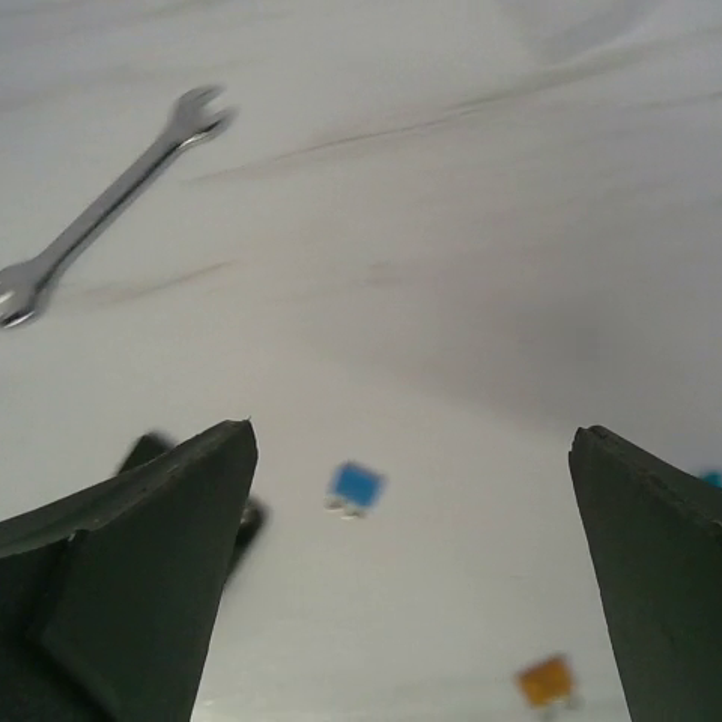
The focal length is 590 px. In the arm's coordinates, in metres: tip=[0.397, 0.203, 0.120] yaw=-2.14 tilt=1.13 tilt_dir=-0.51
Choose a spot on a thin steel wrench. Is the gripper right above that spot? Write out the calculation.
Thin steel wrench: at (23, 285)
Spot straight below the gripper: (441, 468)
Error right in the image ~ -0.208 m
Error up in the image ~ 0.090 m
Image right, in the arm's axes = (cos(yaw), sin(yaw)) = (cos(-2.14), sin(-2.14)) = (-0.539, -0.842)
Image up, in the arm's axes = (-sin(yaw), cos(yaw)) = (0.842, -0.539)
Move = error right * image right + error up * image up = -0.208 * (-0.539, -0.842) + 0.090 * (0.842, -0.539) = (0.188, 0.127) m
Goal = tip + move = (0.397, 0.203) + (0.188, 0.127) = (0.585, 0.330) m
Distance to move = sqrt(0.188**2 + 0.127**2) = 0.227 m
Lined up (within 0.02 m)? 0.227 >= 0.02, so no
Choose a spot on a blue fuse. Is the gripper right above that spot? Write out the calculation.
Blue fuse: at (354, 489)
Spot straight below the gripper: (441, 468)
Error right in the image ~ -0.038 m
Error up in the image ~ -0.009 m
Image right, in the arm's axes = (cos(yaw), sin(yaw)) = (cos(-2.14), sin(-2.14)) = (-0.539, -0.842)
Image up, in the arm's axes = (-sin(yaw), cos(yaw)) = (0.842, -0.539)
Move = error right * image right + error up * image up = -0.038 * (-0.539, -0.842) + (-0.009) * (0.842, -0.539) = (0.013, 0.037) m
Goal = tip + move = (0.397, 0.203) + (0.013, 0.037) = (0.410, 0.240) m
Distance to move = sqrt(0.013**2 + 0.037**2) = 0.039 m
Lined up (within 0.02 m)? 0.039 >= 0.02, so no
